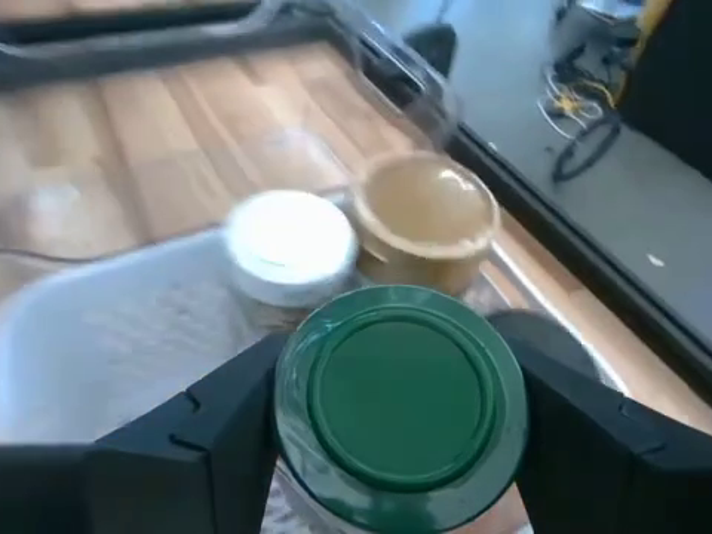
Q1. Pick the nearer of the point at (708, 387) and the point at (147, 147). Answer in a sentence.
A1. The point at (708, 387) is closer to the camera.

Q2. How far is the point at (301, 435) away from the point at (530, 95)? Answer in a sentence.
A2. They're about 2.447 m apart.

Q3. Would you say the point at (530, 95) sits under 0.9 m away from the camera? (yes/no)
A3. no

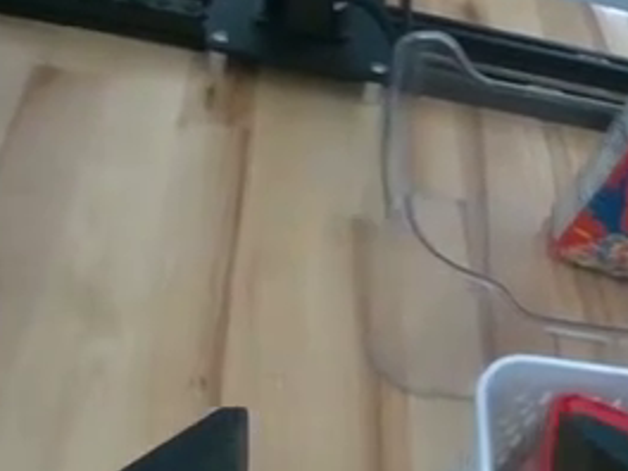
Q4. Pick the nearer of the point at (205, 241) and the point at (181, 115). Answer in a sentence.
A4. The point at (205, 241) is closer to the camera.

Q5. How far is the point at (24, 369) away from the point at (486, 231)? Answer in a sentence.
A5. They're about 0.280 m apart.

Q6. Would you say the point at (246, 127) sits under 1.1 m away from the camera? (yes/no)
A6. yes

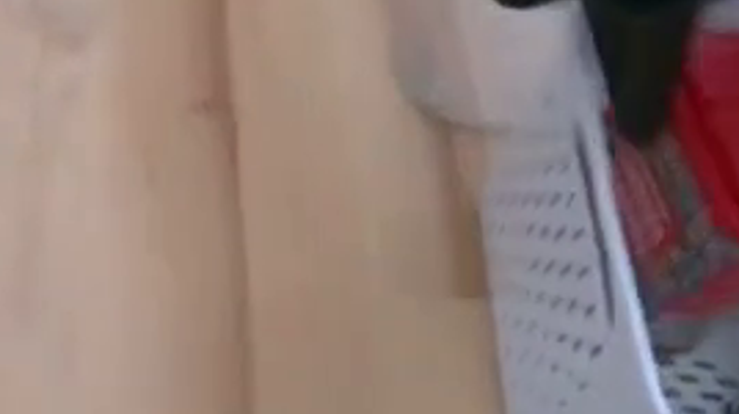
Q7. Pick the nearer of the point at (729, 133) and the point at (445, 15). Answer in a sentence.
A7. The point at (729, 133) is closer to the camera.

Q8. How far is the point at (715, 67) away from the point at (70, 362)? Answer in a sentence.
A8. They're about 0.198 m apart.

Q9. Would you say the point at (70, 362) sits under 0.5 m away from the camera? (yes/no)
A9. yes

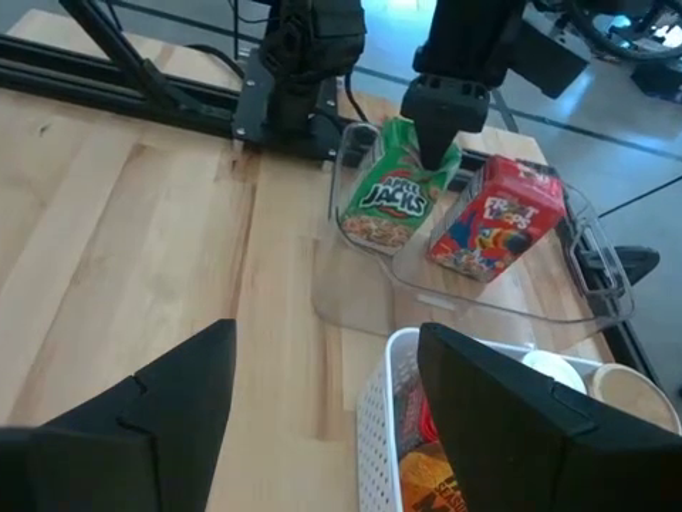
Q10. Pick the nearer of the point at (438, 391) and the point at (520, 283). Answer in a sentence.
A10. The point at (438, 391) is closer to the camera.

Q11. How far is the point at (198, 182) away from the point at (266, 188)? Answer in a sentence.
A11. They're about 0.073 m apart.

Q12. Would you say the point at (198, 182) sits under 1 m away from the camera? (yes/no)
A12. yes

